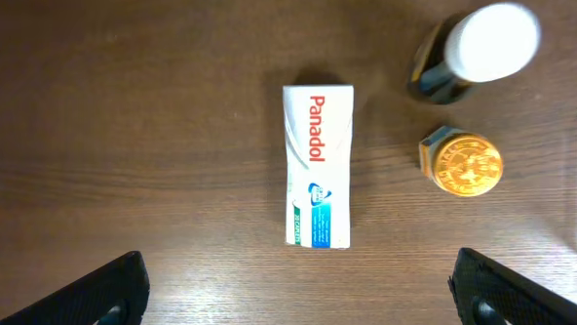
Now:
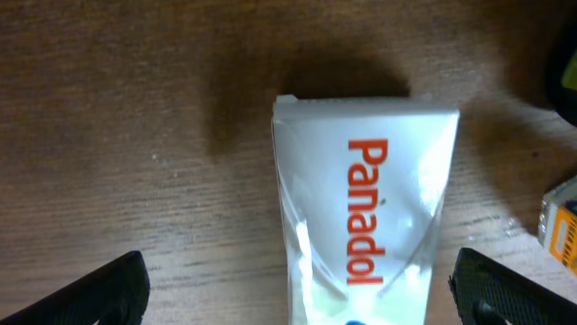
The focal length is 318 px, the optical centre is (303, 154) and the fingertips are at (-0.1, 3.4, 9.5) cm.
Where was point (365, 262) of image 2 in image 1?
[317, 149]
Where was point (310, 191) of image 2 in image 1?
[294, 116]
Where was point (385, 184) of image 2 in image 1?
[324, 114]
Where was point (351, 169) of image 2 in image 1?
[310, 107]
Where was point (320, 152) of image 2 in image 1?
[300, 101]
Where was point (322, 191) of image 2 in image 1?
[299, 116]
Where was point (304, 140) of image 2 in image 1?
[292, 95]
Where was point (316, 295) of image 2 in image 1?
[296, 167]
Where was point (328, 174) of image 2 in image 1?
[302, 109]
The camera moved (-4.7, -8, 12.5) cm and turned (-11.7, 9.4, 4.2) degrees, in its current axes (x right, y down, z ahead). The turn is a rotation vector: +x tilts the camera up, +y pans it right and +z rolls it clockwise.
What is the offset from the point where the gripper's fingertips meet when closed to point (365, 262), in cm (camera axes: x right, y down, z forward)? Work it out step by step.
In image 1: (317, 149)
Lens distortion: small
Without the rotation = (317, 149) rotated by (11.7, -9.4, -4.2) degrees = (261, 83)
Shift in y = 83 − 262 = -179 px
Pixels from centre = 83 − 154 = -71 px
Depth = (focal length × move down − pixels from centre × move ahead) ÷ shift = (318 × (-8) − (-71) × 12.5) ÷ (-179) = (-2544 − (-887.5)) ÷ (-179) = -1656.5 ÷ (-179) = 9.3 cm
Right of the camera = (x − centre x) × depth ÷ focal length = (365 − 303) × 9.3 ÷ 318 = 1.8 cm
Down from the camera = (y − centre y) × depth ÷ focal length = (262 − 154) × 9.3 ÷ 318 = 3.2 cm
From the fingertips = (right, down, depth) − fingertips = (1.8, 3.2, 9.3) − (-0.1, 3.4, 9.5) = (1.9, -0.2, -0.2) cm
Would closing now pinch that exact spot? yes
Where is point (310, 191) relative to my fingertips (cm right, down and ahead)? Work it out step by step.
In image 1: (294, 116)
Lens distortion: small
Without the rotation = (294, 116) rotated by (11.7, -9.4, -4.2) degrees = (234, 49)
Shift in y = 49 − 191 = -142 px
Pixels from centre = 49 − 154 = -105 px
Depth = (focal length × move down − pixels from centre × move ahead) ÷ shift = (318 × (-8) − (-105) × 12.5) ÷ (-142) = (-2544 − (-1312.5)) ÷ (-142) = -1231.5 ÷ (-142) = 8.7 cm
Right of the camera = (x − centre x) × depth ÷ focal length = (310 − 303) × 8.7 ÷ 318 = 0.2 cm
Down from the camera = (y − centre y) × depth ÷ focal length = (191 − 154) × 8.7 ÷ 318 = 1.0 cm
From the fingertips = (right, down, depth) − fingertips = (0.2, 1.0, 8.7) − (-0.1, 3.4, 9.5) = (0.3, -2.4, -0.8) cm
Would closing now pinch that exact spot? no
